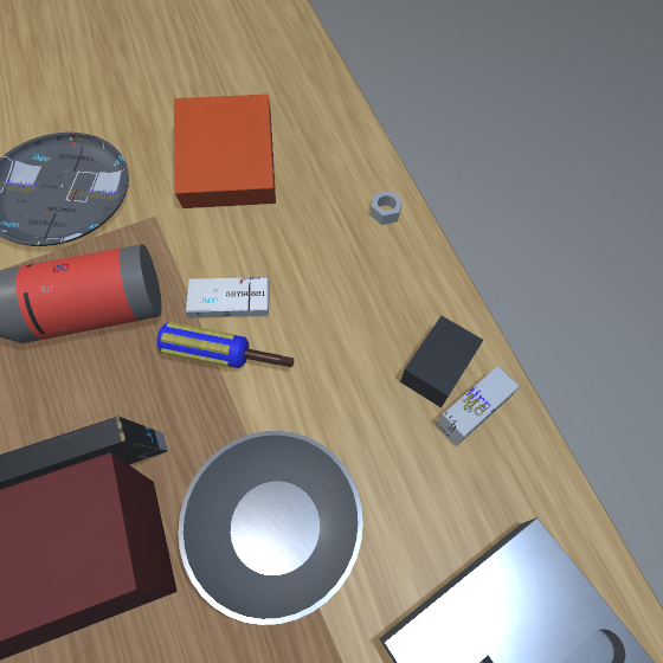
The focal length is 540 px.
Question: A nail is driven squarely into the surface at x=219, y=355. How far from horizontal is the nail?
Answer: 38°

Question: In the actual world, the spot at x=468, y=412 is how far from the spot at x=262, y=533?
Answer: 16.4 centimetres

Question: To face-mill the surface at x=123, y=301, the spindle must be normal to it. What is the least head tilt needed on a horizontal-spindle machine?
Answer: 32°

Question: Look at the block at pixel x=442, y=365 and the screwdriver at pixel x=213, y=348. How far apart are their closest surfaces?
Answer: 8.3 centimetres

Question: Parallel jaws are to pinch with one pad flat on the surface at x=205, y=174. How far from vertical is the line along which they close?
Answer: 14°

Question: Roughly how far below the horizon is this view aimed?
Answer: 63°

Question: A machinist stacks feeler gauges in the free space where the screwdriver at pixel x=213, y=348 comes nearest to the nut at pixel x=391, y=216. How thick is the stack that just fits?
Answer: 15.6 centimetres

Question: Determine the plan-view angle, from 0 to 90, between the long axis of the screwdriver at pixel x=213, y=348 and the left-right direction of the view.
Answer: 12°

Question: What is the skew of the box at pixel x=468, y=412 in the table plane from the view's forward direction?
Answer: 49°

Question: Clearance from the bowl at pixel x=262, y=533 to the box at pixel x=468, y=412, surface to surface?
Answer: 8.0 centimetres

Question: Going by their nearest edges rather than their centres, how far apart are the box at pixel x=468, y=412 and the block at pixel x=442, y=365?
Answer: 0.6 centimetres

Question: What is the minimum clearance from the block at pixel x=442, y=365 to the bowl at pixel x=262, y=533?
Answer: 8.4 centimetres

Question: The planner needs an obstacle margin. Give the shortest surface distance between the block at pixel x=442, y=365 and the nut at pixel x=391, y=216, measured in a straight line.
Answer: 11.3 centimetres

